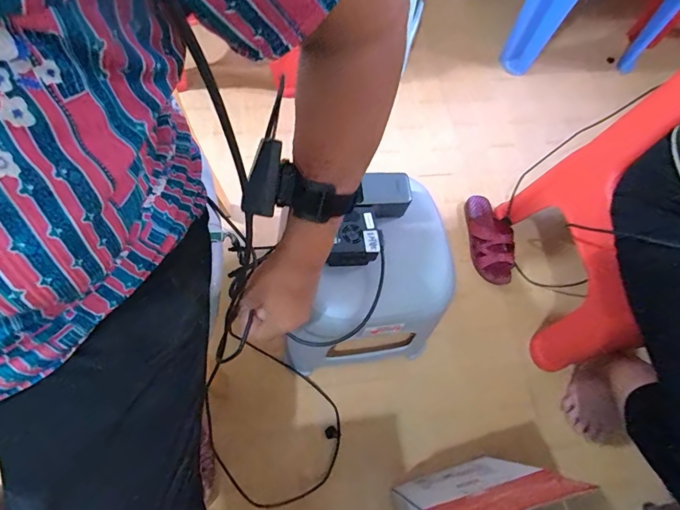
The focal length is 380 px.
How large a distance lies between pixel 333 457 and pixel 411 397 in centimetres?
19.8

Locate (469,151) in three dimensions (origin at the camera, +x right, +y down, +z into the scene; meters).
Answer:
(0.359, -0.289, 1.082)

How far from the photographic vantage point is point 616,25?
1248mm

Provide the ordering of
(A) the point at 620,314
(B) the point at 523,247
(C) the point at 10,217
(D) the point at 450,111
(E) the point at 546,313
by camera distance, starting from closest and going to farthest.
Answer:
(C) the point at 10,217 → (A) the point at 620,314 → (E) the point at 546,313 → (B) the point at 523,247 → (D) the point at 450,111

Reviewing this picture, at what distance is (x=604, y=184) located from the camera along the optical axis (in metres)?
0.701

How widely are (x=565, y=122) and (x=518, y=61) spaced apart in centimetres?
23.7

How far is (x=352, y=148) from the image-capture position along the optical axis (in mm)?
311

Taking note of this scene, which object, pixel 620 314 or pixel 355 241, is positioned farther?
pixel 620 314

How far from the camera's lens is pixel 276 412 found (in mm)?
738

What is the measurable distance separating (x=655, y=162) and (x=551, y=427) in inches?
20.79

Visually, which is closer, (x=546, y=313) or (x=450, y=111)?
(x=546, y=313)

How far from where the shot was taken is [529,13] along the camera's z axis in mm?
1064

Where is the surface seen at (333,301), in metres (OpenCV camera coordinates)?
(-0.010, 0.068, 0.547)

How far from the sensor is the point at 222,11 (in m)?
0.188

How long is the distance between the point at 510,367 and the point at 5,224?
871mm

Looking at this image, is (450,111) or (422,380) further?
(450,111)

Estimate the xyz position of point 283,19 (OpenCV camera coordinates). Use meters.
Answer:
(-0.031, -0.126, 0.205)

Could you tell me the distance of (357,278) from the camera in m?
0.560

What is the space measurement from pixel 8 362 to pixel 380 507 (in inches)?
27.04

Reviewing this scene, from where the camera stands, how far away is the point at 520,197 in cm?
91.5

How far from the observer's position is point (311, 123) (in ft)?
1.020

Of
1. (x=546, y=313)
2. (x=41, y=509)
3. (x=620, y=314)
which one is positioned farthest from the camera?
(x=546, y=313)

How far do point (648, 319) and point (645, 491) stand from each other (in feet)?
1.438
